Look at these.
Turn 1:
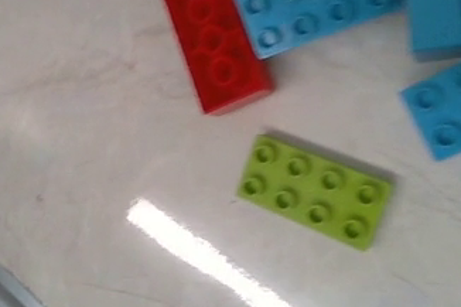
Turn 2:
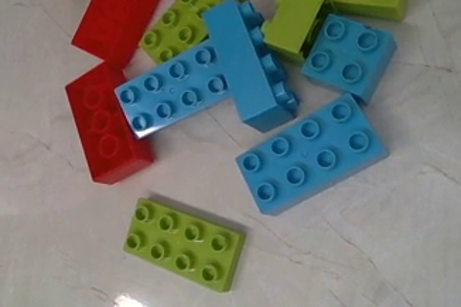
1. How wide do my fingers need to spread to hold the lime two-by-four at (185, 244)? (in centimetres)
About 3.5 cm across.
